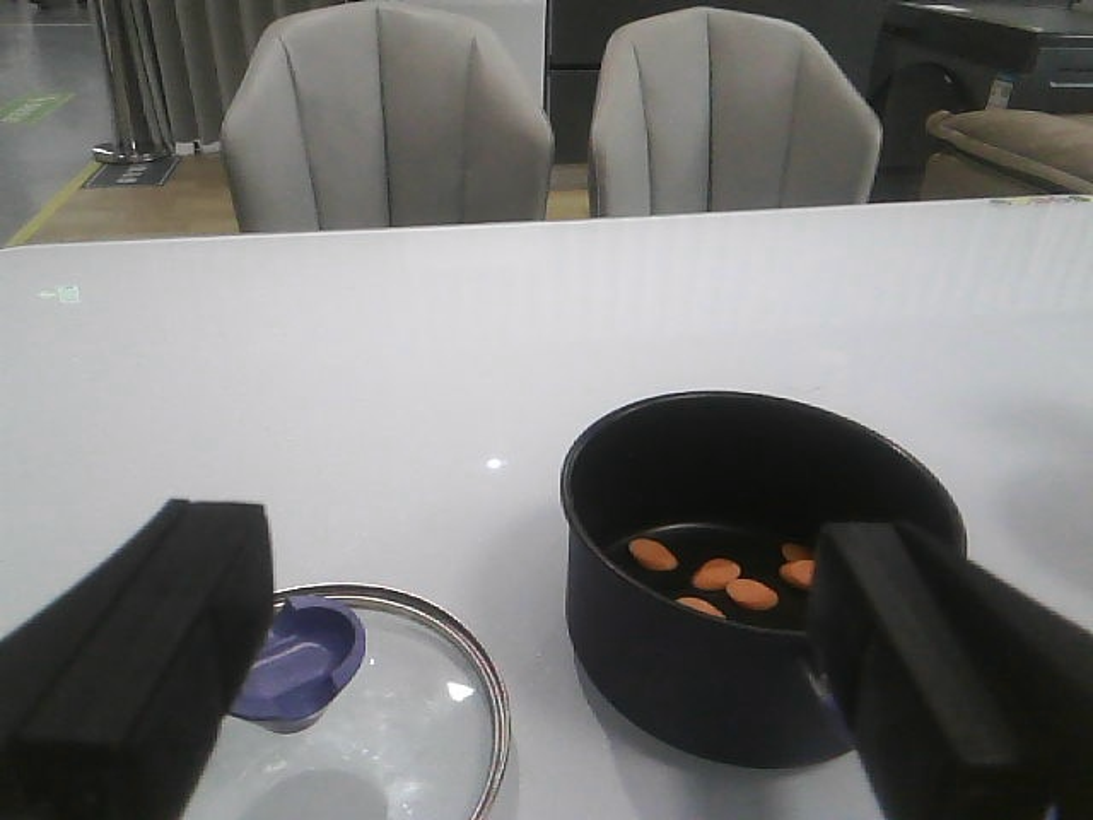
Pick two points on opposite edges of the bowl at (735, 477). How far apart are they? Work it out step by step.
True span ≈ 17.5 cm
Opposite edges: (637, 724), (819, 409)
Apparent span = √((819 - 637)² + (724 - 409)²) = 364 px
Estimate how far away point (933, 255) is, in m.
0.86
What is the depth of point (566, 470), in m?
0.37
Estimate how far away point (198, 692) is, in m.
0.08
